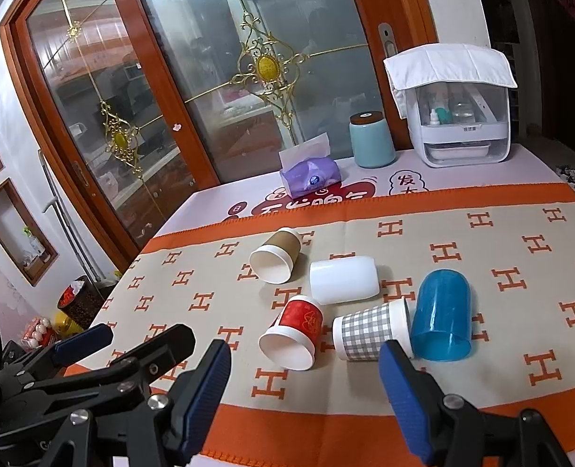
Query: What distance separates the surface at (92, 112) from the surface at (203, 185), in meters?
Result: 0.668
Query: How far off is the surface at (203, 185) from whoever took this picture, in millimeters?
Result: 1031
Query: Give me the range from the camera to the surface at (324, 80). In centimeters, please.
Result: 75.8
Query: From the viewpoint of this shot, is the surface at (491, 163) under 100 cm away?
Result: Yes.
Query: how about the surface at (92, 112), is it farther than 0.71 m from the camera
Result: Yes.
